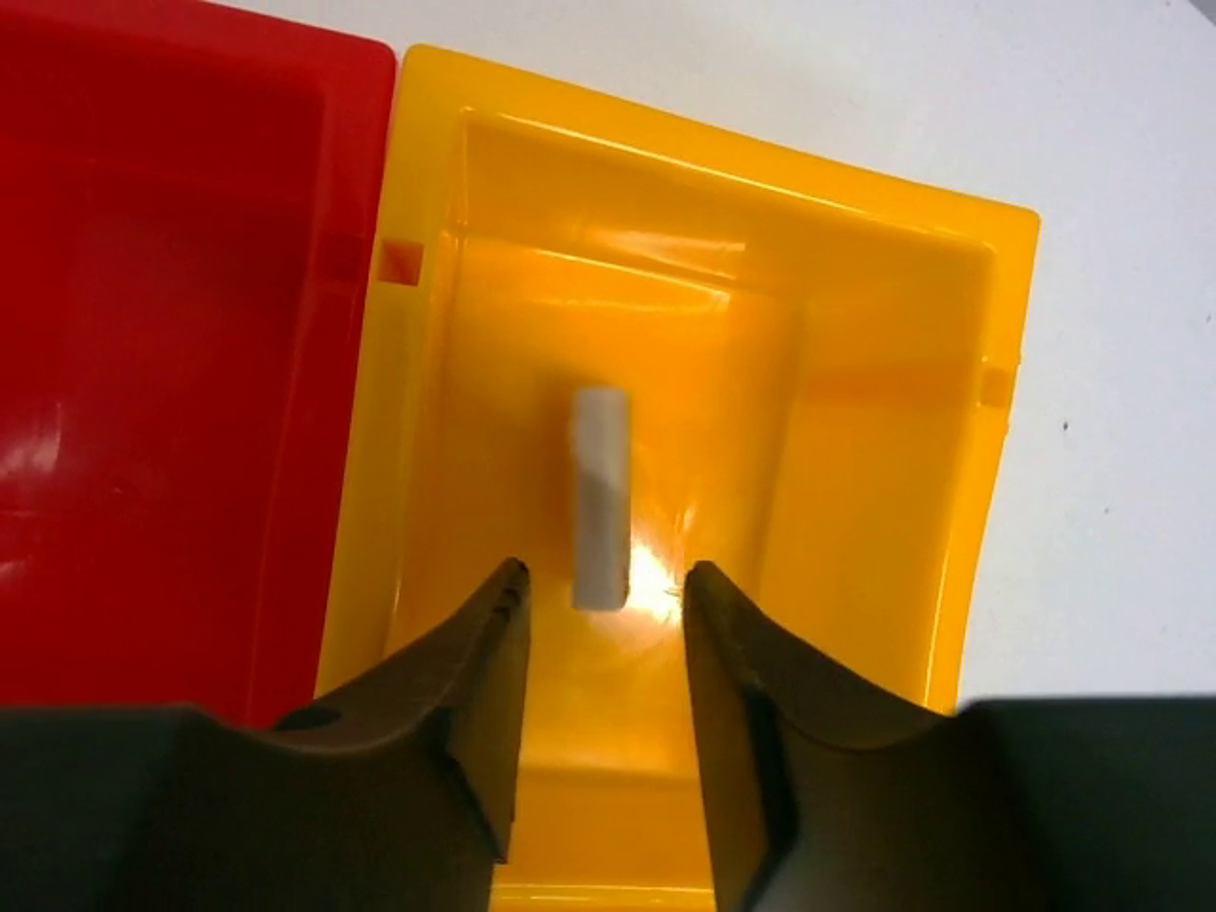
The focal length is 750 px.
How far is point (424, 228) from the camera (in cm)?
12.0
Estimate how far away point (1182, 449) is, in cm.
24.5
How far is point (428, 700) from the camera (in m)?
0.08
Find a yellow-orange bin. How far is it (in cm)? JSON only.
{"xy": [804, 318], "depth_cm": 19.1}
